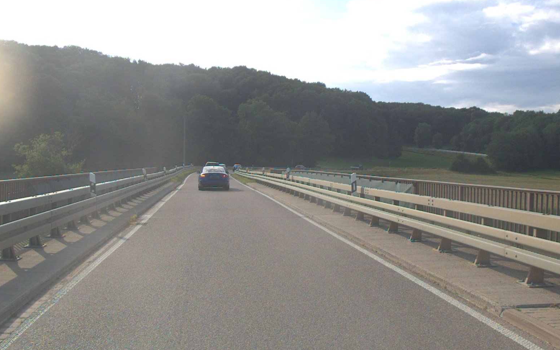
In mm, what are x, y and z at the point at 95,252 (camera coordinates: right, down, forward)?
(-3026, 1212, 9498)

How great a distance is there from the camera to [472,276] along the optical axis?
700 cm

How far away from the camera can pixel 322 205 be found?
17968 millimetres

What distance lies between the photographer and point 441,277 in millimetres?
7482

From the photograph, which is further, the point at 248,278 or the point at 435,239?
the point at 435,239

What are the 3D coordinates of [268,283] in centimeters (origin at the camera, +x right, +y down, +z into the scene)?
(-14, 126, 708)

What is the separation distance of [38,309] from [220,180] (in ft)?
89.0

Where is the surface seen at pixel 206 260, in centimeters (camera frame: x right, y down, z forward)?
(-110, 122, 873)

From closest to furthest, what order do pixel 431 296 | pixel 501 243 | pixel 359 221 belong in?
pixel 431 296 < pixel 501 243 < pixel 359 221

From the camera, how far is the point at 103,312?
5.76 m

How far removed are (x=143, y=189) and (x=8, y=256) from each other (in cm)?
1769

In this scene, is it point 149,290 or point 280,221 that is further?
point 280,221

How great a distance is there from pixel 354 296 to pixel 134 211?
10.8 meters

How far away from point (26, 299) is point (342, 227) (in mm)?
7930

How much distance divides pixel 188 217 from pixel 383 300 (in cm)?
974

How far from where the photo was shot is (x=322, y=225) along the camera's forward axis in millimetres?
13616

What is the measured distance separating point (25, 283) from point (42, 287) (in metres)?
0.32

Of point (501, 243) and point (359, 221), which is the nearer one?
point (501, 243)

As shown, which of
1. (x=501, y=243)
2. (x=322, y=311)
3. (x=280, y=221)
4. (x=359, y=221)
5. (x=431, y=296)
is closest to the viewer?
(x=322, y=311)

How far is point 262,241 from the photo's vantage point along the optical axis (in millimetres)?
10729

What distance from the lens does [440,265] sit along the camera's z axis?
7.77m

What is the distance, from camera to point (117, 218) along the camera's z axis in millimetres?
13979

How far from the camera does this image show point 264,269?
8049mm
